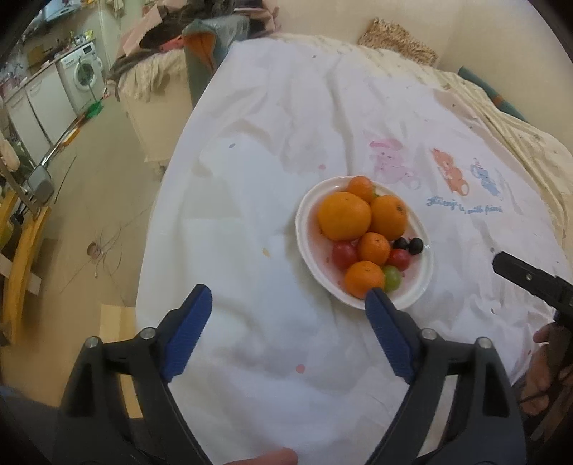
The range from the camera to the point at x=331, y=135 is 37.8cm.
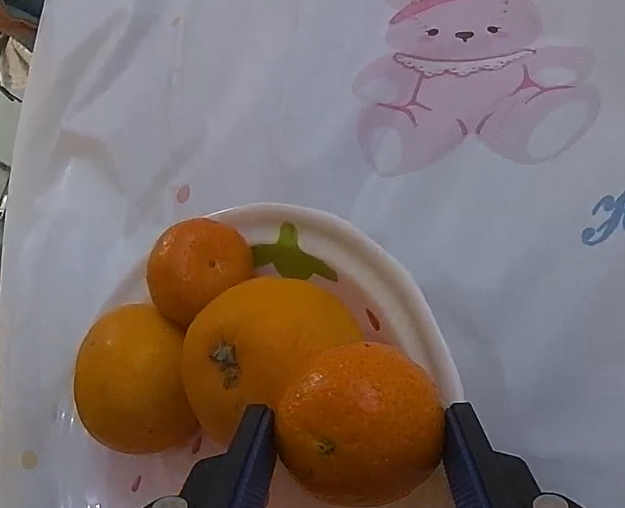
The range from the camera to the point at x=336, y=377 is 10.8cm.
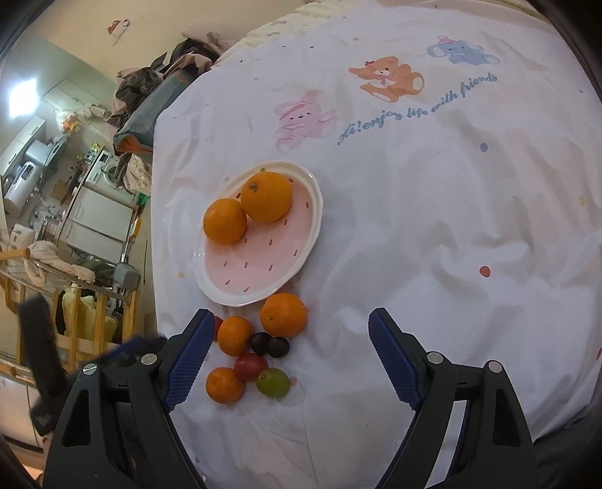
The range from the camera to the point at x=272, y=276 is 26.0cm.
